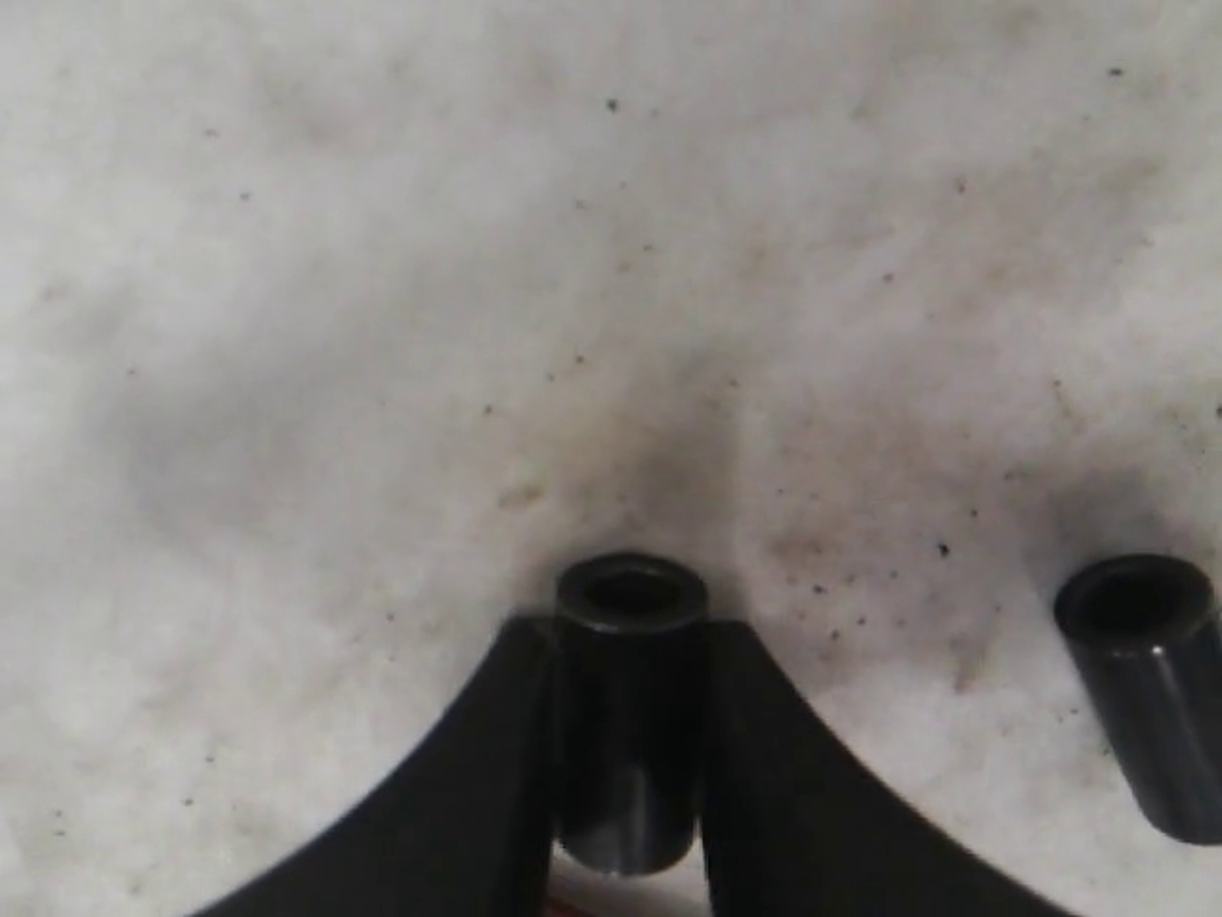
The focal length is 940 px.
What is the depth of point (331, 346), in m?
0.105
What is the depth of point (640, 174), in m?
0.102
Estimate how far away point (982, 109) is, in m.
0.103
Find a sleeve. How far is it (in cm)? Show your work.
Pixel: (632, 719)
Edges: (631, 552), (634, 875)
Apparent span = √((634 - 631)² + (875 - 552)²) = 323 px
Physical span ≈ 3.7 cm
Depth = focal length × physical span / apparent span = 940 × 3.7 / 323 = 10.8 cm
